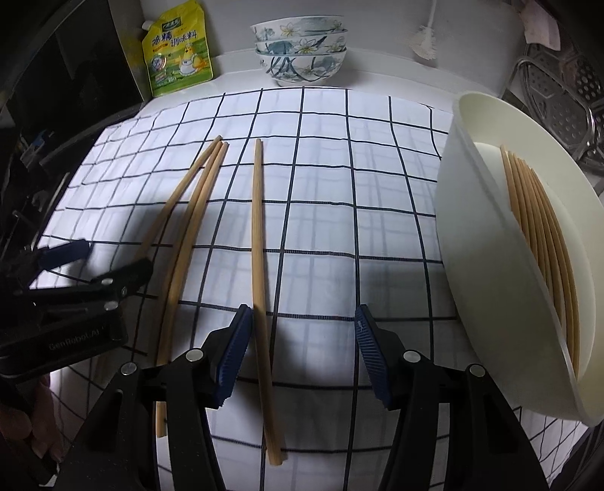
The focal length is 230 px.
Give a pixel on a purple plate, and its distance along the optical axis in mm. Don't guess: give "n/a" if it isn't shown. n/a
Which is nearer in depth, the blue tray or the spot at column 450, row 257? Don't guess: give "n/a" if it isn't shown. n/a
